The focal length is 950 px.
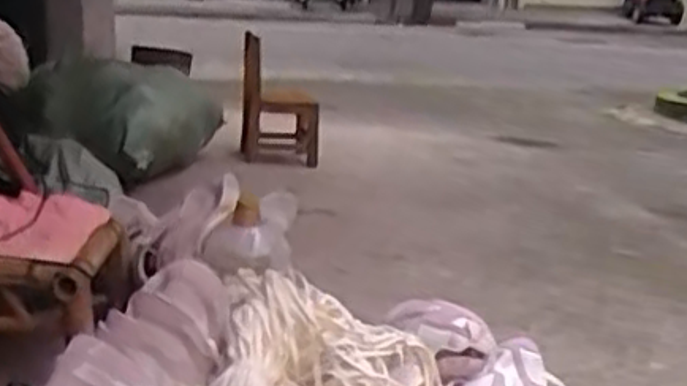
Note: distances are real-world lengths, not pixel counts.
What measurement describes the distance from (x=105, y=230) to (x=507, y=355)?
2.705 feet

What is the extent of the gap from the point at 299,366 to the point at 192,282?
172 mm

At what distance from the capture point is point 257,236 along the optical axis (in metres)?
1.670

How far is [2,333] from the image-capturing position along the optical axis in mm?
1532

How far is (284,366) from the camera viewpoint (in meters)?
1.187

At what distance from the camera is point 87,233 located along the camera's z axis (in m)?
1.701

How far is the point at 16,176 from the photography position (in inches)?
70.40

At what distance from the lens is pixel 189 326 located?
1158mm

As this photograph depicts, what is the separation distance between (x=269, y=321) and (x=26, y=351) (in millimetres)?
542

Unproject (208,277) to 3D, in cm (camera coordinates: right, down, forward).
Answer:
(-17.3, 10.8, 120.6)

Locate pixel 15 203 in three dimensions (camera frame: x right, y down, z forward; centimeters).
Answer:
(-60.2, 2.0, 174.0)

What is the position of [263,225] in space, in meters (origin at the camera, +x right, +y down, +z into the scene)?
(-0.144, 0.059, 1.703)

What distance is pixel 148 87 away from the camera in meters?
2.838

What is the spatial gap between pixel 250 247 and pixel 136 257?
0.262 m

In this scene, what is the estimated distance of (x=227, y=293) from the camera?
47.88 inches

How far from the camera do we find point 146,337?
116.1 centimetres

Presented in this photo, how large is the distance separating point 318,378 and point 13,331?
612 millimetres
